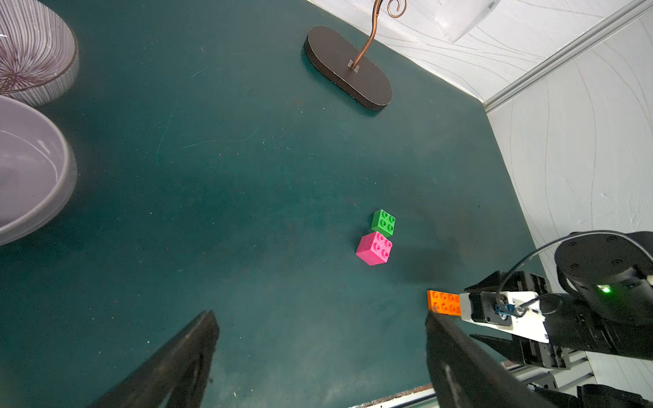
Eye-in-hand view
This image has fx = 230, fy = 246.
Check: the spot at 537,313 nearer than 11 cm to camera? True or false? False
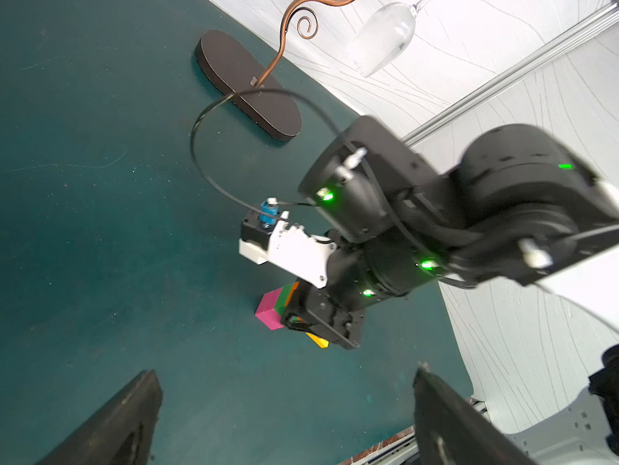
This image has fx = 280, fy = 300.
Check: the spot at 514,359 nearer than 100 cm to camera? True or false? True
